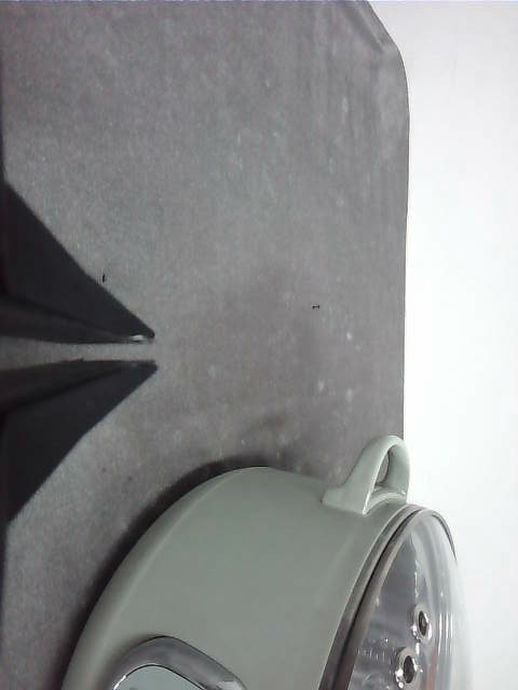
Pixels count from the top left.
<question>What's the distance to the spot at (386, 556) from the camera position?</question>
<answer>~226 millimeters</answer>
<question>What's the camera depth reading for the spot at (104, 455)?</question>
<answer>~264 millimeters</answer>
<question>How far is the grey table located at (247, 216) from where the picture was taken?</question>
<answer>~369 millimeters</answer>
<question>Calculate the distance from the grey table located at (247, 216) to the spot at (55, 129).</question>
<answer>~161 millimeters</answer>
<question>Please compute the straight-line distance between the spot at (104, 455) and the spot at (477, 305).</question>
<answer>~558 millimeters</answer>
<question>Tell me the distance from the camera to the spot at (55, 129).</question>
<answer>~234 millimeters</answer>
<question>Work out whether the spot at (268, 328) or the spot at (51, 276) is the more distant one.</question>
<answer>the spot at (268, 328)</answer>
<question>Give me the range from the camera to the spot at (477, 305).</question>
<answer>~658 millimeters</answer>
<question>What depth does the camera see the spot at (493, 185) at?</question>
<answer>~638 millimeters</answer>
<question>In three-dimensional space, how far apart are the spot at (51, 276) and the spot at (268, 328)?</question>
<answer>~320 millimeters</answer>
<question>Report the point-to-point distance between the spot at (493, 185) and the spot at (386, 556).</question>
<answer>~573 millimeters</answer>
